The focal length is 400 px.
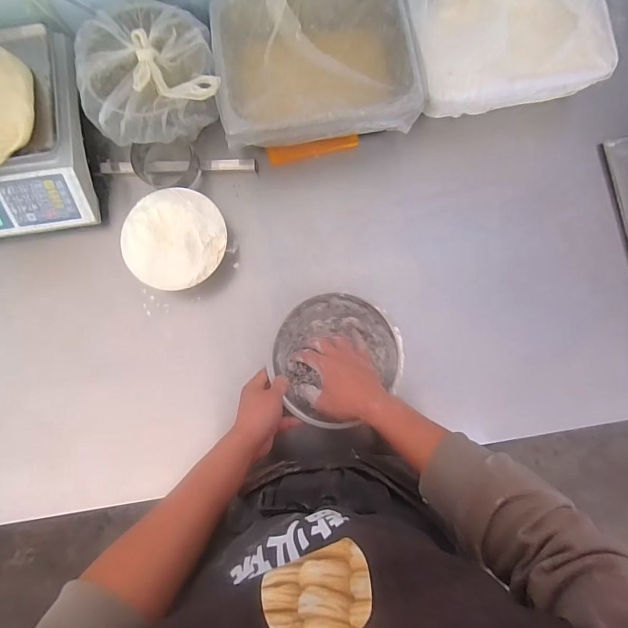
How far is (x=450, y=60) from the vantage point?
628 millimetres

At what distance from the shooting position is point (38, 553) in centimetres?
147.8

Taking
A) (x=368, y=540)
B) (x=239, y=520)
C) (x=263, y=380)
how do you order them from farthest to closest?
(x=263, y=380)
(x=239, y=520)
(x=368, y=540)

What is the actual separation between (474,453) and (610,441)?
143.6cm

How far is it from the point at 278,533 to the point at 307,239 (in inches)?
19.34

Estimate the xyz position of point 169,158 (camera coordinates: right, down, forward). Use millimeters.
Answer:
(-269, -292, 743)

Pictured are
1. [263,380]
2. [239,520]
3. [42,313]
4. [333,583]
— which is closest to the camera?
[333,583]

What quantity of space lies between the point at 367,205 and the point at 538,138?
353 millimetres

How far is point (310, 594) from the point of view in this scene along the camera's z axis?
0.289 meters

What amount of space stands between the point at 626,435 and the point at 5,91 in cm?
199.4

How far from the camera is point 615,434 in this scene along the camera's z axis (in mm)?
1491

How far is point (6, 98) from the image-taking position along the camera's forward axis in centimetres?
59.8

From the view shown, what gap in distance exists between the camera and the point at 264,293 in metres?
0.715

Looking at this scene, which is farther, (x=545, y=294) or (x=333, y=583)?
(x=545, y=294)

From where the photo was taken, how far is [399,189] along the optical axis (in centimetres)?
75.7

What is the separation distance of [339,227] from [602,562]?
56.9 centimetres

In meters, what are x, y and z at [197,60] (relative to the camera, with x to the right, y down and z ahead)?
(-0.185, -0.404, 0.628)

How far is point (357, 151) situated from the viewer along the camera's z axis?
74.4 cm

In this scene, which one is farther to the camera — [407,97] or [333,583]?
[407,97]

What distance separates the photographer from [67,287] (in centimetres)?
74.9

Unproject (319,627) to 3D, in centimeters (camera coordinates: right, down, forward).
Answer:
(0.4, 21.1, 27.9)

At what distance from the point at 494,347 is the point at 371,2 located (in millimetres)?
645
